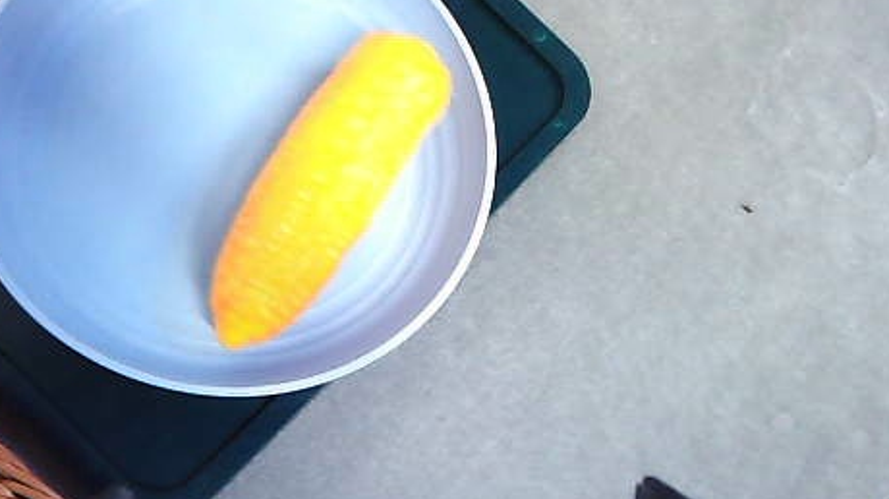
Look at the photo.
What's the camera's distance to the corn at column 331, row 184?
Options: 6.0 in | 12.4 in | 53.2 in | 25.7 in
12.4 in

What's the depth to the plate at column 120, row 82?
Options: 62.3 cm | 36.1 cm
36.1 cm

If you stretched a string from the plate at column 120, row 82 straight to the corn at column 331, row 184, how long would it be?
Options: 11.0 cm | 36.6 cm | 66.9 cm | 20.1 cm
11.0 cm

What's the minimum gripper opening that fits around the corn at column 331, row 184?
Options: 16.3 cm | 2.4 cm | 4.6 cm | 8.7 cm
4.6 cm

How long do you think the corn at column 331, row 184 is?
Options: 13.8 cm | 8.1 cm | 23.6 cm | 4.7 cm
13.8 cm

